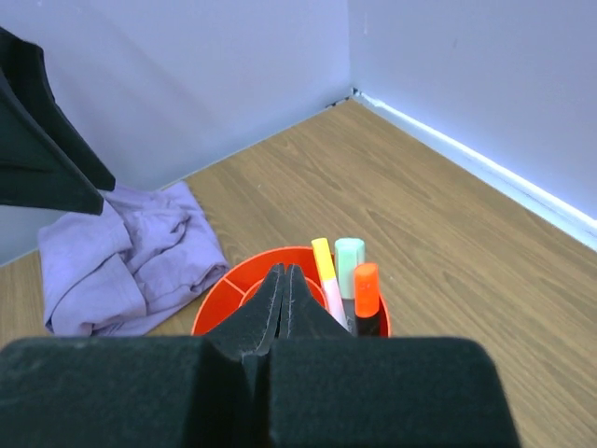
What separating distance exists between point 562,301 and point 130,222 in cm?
50.0

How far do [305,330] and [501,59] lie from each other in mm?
459

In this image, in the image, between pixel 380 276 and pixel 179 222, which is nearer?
pixel 380 276

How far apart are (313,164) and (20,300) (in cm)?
41.8

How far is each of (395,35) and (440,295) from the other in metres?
0.388

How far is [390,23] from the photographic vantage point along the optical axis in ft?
1.758

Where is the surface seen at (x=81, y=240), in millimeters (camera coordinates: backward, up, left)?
(-460, -18, 278)

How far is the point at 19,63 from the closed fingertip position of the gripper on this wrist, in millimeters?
190

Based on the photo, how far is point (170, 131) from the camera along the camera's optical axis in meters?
0.555

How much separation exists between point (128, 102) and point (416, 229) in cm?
41.8

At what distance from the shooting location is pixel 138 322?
389mm

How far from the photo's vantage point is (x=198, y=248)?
0.415 m

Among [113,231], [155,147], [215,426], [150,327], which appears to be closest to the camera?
[215,426]

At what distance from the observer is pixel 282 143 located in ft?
1.910

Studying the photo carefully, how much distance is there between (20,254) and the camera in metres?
0.544

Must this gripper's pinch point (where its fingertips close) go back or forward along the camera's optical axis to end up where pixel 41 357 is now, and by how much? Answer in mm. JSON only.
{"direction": "back", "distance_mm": 115}

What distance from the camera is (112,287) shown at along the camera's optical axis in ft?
1.246

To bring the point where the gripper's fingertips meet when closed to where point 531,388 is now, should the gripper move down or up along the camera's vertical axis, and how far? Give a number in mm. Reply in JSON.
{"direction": "down", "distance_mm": 117}

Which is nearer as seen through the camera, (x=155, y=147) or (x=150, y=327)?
(x=150, y=327)

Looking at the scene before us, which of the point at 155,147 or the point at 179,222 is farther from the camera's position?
the point at 155,147

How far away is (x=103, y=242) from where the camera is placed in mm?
437

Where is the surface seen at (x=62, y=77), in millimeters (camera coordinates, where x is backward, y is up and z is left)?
(-444, 181, 293)

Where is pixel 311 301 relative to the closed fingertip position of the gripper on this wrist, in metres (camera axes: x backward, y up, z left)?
(0.046, -0.002, -0.009)

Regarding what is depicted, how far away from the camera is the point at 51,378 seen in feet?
0.106

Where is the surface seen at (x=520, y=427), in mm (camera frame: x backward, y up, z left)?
(-287, -159, -175)

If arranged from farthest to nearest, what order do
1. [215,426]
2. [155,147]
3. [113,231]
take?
[155,147] → [113,231] → [215,426]

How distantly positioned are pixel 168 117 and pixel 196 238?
214 mm
